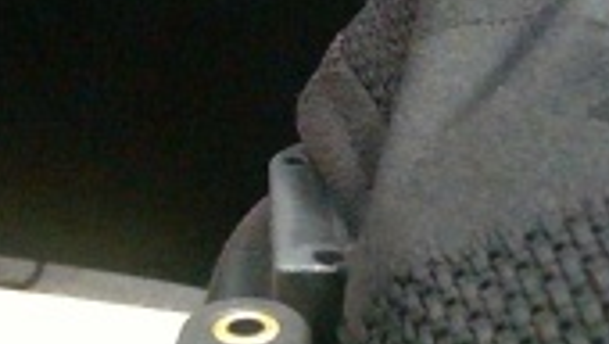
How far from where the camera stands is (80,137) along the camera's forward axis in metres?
1.177

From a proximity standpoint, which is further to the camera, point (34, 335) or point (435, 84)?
point (34, 335)

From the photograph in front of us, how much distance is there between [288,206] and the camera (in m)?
0.100

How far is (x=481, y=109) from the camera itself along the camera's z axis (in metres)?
0.078

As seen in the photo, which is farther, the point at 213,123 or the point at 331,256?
the point at 213,123

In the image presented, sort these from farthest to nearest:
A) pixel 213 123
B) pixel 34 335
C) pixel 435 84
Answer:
pixel 213 123 → pixel 34 335 → pixel 435 84

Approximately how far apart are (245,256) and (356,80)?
0.027 m

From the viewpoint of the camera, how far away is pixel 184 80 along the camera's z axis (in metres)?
1.092

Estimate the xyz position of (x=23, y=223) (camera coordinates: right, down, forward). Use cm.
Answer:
(-47.2, 8.7, 127.5)

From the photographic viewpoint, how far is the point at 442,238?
0.072 meters

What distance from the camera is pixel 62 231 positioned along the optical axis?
125.4 cm

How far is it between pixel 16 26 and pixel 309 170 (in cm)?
113.7

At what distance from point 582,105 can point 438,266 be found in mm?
20

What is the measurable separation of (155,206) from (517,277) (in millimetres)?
1144

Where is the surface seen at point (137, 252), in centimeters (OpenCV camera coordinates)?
(-26.8, 12.9, 122.8)

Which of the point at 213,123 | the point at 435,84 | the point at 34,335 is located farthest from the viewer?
the point at 213,123

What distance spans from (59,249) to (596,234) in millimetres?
1286

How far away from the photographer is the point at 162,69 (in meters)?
1.094

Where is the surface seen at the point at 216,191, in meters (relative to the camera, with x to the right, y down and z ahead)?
(-0.131, 0.029, 1.139)

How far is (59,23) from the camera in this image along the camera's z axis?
3.661 feet

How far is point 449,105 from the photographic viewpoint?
81 mm
